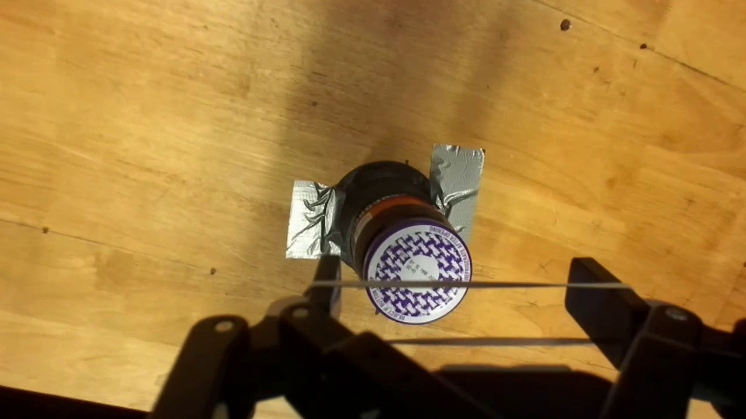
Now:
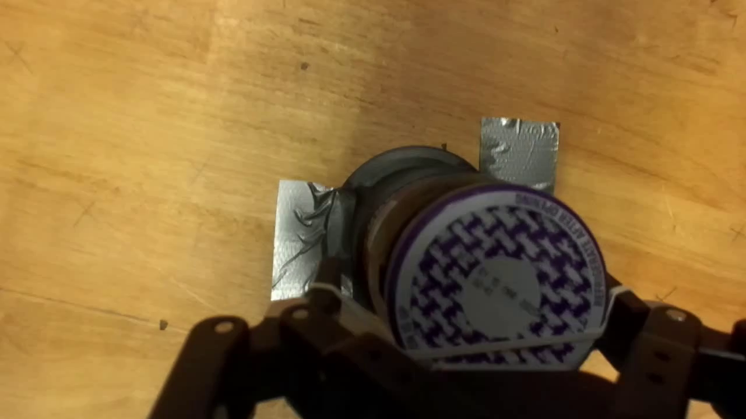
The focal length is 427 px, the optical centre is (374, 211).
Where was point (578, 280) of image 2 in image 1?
[457, 267]
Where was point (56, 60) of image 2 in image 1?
[143, 92]
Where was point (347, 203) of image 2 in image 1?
[340, 197]
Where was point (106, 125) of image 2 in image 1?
[177, 138]
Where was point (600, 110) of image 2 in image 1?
[513, 142]
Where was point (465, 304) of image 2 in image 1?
[402, 276]
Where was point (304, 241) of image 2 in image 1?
[310, 220]
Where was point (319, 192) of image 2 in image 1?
[321, 189]
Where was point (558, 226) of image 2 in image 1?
[449, 242]
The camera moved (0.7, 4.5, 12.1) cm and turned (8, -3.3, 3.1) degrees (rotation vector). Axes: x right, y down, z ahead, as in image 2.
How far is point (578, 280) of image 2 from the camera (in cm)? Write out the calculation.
In image 1: (457, 267)
Lens distortion: small
With the camera's turn undone = (457, 267) rotated by (-8, 3.3, -3.1) degrees = (490, 325)
Shift in x = 490 − 578 = -88 px
Pixels from centre = 490 − 374 = 116 px
Depth = (focal length × move right − pixels from centre × move ahead) / shift = (427 × 0.7 − 116 × 12.1) / (-88) = (298.9 − 1403.6) / (-88) = -1104.7 / (-88) = 12.6 cm
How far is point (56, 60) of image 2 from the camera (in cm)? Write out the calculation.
In image 1: (143, 92)
Lens distortion: small
With the camera's turn undone = (143, 92) rotated by (-8, 3.3, -3.1) degrees = (175, 168)
Shift in x = 175 − 56 = 119 px
Pixels from centre = 175 − 374 = -199 px
Depth = (focal length × move right − pixels from centre × move ahead) / shift = (427 × 0.7 − (-199) × 12.1) / 119 = (298.9 − (-2407.9)) / 119 = 2706.8 / 119 = 22.7 cm
